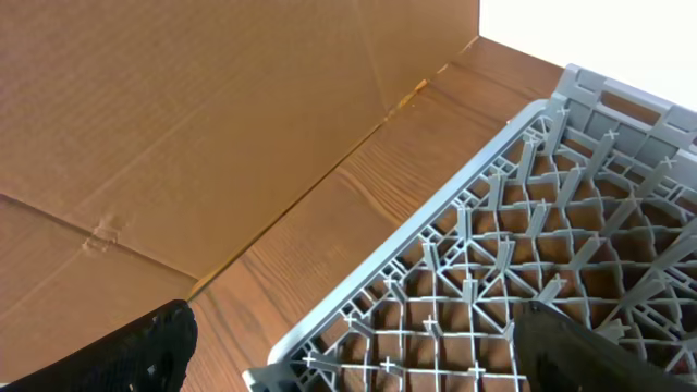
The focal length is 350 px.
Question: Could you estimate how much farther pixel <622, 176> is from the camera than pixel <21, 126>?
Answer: 13.2 centimetres

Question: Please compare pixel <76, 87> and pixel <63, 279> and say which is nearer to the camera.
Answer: pixel <76, 87>

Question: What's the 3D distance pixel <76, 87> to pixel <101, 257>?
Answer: 19.3 centimetres

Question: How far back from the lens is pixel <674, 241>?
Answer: 36.5 centimetres

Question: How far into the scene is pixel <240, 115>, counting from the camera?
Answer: 39.4 centimetres

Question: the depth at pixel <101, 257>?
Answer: 38.5 centimetres

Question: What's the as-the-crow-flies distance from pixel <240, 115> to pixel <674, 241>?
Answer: 48.2 centimetres

